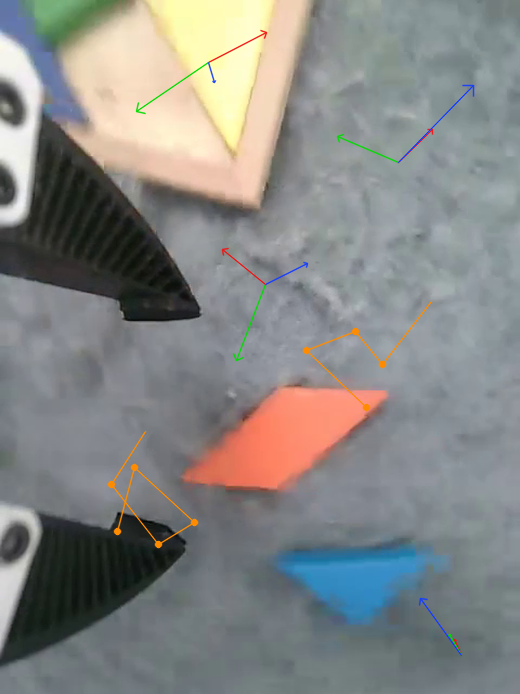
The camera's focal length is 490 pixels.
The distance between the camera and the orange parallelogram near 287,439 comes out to 0.171 m.
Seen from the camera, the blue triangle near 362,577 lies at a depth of 0.174 m.
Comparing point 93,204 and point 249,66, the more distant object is point 249,66.
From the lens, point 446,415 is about 0.168 m away.
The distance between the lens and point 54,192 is 0.083 m.
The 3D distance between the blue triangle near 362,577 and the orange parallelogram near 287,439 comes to 0.056 m.
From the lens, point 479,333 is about 0.164 m away.
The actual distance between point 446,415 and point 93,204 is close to 0.131 m.
